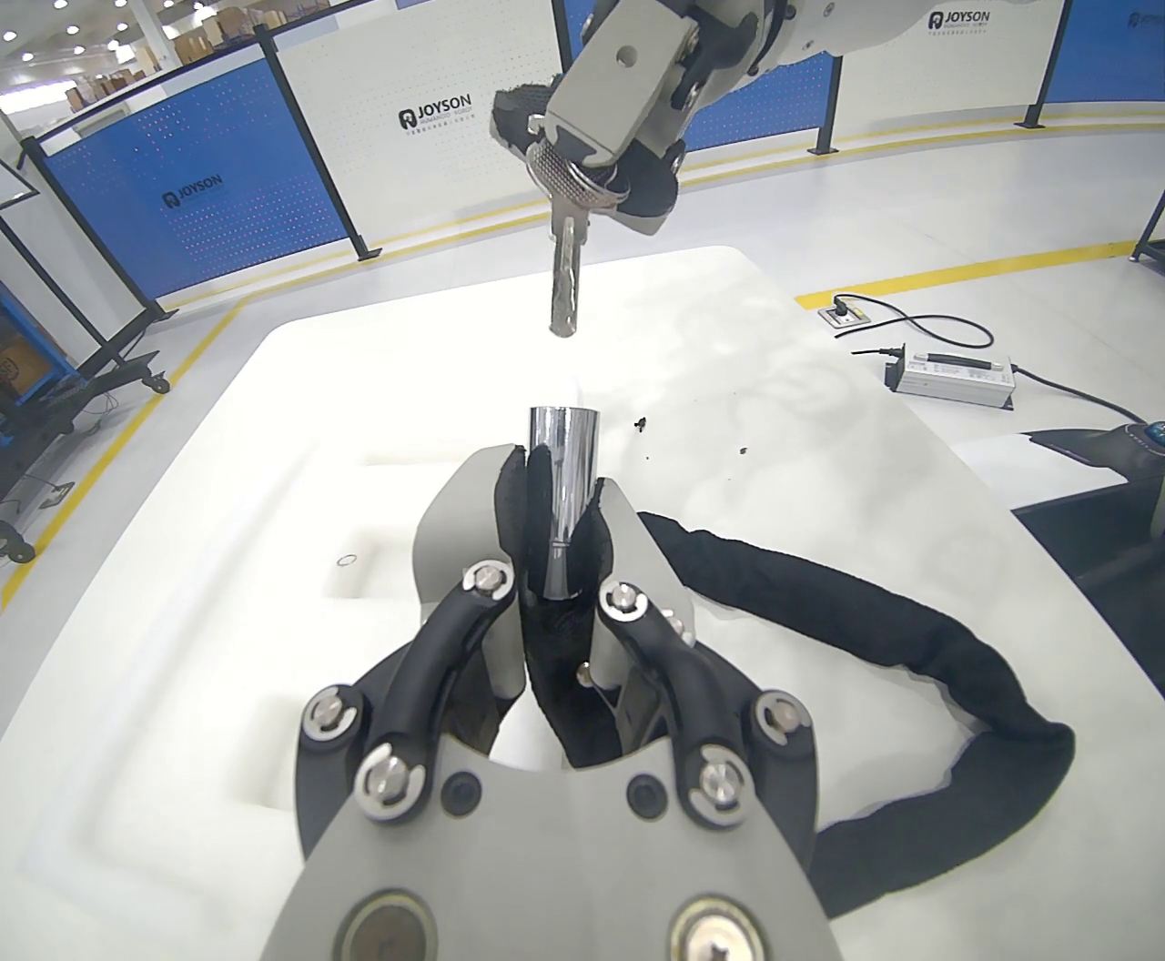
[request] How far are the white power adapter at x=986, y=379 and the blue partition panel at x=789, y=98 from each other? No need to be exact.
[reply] approximately 97 inches
